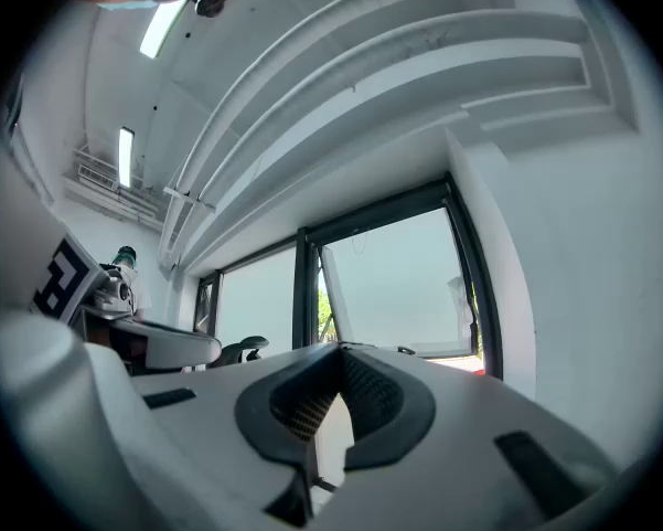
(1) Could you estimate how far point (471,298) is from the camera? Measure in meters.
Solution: 0.59 meters
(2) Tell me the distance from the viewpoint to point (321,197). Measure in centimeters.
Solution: 81 centimeters
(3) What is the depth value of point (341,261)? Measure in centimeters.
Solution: 105 centimeters
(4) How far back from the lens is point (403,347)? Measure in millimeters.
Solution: 844 millimeters
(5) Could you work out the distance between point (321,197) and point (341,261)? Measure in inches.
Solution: 16 inches
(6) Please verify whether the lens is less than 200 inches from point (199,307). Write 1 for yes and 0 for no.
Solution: 1
